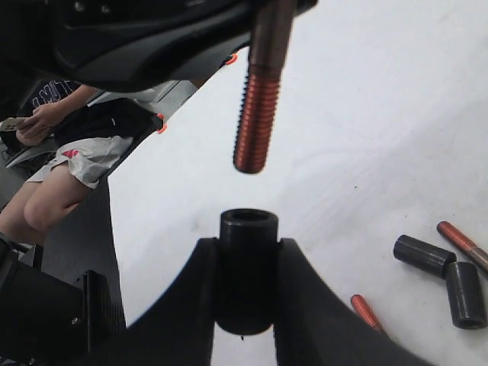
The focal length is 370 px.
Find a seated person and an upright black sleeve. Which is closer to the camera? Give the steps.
Seated person: pixel (69, 145), depth ≈ 142.7 cm
Upright black sleeve: pixel (248, 263), depth ≈ 10.7 cm
Depths: 10.7 < 142.7
Closer to the camera: upright black sleeve
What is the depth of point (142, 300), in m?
0.40
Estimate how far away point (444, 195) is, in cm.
26.9
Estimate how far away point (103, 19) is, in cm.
11.2
